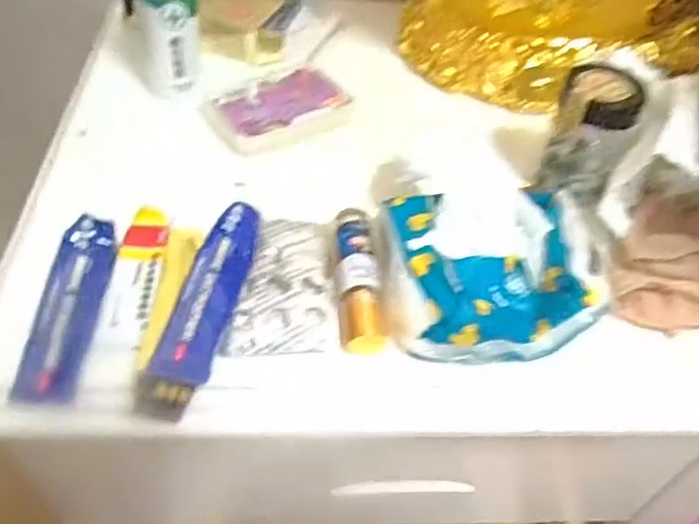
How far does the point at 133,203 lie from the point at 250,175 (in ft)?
0.227

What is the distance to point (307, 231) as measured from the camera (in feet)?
1.191

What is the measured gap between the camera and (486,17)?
44.5cm

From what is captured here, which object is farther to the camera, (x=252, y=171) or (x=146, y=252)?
(x=252, y=171)

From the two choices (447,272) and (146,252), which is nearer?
(447,272)

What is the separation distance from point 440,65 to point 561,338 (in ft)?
0.802

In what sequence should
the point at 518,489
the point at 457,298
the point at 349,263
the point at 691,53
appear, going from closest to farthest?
the point at 457,298
the point at 349,263
the point at 691,53
the point at 518,489

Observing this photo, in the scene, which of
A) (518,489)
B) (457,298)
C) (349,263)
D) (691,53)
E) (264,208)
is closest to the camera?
(457,298)

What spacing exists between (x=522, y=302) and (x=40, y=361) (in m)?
0.230

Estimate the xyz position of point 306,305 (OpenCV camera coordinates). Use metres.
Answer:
(-0.022, 0.022, 0.325)

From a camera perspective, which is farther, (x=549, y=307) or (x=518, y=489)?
(x=518, y=489)

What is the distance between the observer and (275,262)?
340 mm

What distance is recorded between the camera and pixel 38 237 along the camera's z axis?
0.343 m

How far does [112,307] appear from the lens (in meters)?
0.315

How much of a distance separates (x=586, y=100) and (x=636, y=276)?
0.327 feet

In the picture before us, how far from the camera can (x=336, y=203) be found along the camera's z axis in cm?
38.7

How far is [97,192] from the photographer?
14.33 inches

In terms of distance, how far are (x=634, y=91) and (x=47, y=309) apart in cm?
33.1

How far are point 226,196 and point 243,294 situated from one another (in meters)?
0.074

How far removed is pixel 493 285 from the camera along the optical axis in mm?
320

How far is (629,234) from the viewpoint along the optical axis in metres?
0.364

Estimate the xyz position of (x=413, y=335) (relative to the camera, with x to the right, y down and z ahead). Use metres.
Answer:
(0.030, 0.035, 0.303)

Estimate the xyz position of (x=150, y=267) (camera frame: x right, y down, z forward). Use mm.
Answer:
(-103, 3, 333)
